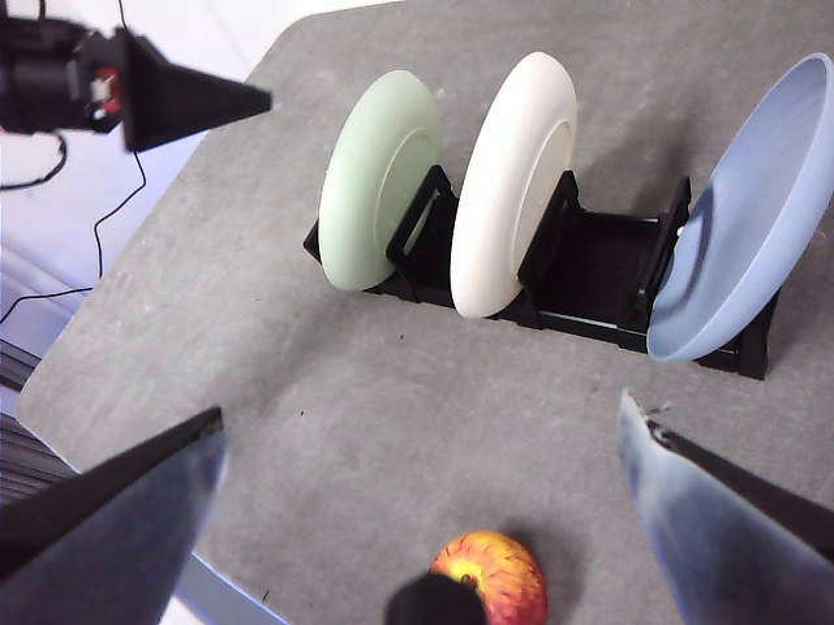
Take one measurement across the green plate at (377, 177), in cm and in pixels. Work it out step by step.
True size: about 18.9 cm
Opposite edges: (333, 286), (416, 76)
Size in pixels = sqrt((416 - 333)^2 + (286 - 76)^2) = 226 px
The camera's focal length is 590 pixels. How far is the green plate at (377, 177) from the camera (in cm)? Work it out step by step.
Distance from the camera = focal length * true size / size in pixels = 590 * 18.9 / 226 = 49.3 cm
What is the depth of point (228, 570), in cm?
51.2
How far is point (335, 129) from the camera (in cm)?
80.0
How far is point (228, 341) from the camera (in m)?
0.67
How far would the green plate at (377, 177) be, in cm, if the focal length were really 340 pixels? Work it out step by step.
Distance from the camera = focal length * true size / size in pixels = 340 * 18.9 / 226 = 28.4 cm
